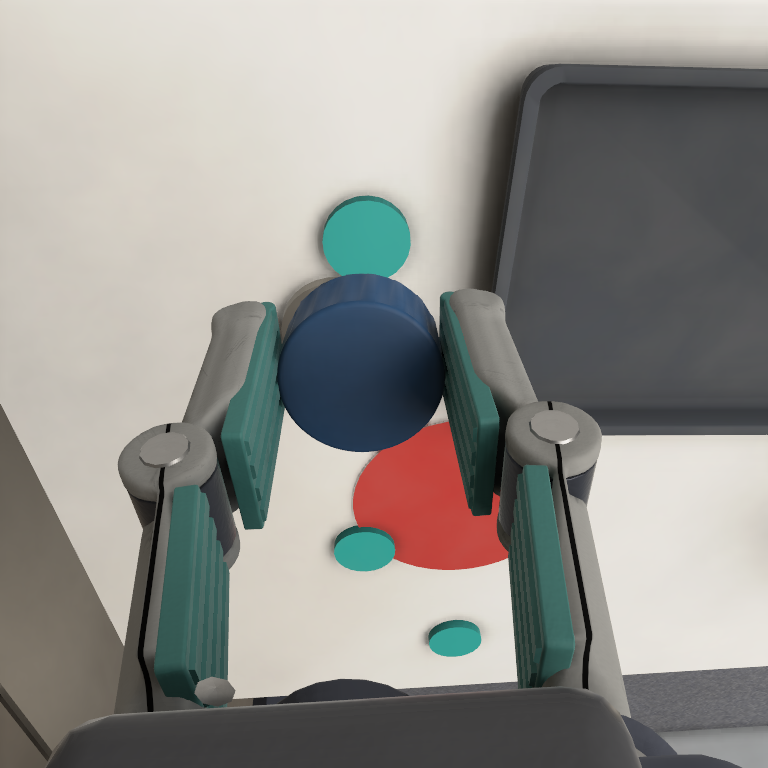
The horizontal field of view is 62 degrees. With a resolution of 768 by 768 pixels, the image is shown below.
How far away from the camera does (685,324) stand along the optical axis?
26.3cm

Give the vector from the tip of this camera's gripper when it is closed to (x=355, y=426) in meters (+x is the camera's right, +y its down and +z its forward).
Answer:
(-0.002, 0.010, 0.006)

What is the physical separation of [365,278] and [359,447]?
38 mm

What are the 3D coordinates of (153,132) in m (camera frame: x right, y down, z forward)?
(-0.076, -0.083, 0.212)

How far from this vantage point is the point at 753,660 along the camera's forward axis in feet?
1.41

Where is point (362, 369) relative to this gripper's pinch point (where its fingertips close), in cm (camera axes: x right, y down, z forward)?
(0.0, -0.2, 0.0)

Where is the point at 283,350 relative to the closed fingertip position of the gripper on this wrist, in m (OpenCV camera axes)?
(-0.016, -0.006, -0.002)

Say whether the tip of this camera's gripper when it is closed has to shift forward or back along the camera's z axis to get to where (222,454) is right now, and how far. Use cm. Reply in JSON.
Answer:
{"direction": "back", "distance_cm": 2.1}

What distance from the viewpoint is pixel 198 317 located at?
25.5cm

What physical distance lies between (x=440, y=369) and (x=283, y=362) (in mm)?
33

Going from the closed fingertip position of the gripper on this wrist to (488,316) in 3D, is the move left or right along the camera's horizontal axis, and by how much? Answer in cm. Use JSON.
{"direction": "right", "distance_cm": 2.6}

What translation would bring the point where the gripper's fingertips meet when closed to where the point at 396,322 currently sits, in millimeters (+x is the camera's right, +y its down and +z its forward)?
(7, -12, -5)

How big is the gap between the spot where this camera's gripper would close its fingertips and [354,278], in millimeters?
25

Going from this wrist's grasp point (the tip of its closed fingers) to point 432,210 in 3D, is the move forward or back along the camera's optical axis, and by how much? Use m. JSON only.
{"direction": "forward", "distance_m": 0.096}

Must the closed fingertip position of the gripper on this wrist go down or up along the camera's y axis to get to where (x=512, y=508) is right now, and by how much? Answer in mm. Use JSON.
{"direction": "down", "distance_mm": 22}

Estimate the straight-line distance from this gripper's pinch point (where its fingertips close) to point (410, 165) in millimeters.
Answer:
115

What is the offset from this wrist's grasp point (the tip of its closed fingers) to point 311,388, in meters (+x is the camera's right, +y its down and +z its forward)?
(-0.011, 0.002, 0.002)

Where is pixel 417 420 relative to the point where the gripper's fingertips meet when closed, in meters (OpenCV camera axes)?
(0.012, 0.009, 0.005)

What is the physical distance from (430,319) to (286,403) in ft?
0.12

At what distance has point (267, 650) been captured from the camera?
1.305 feet
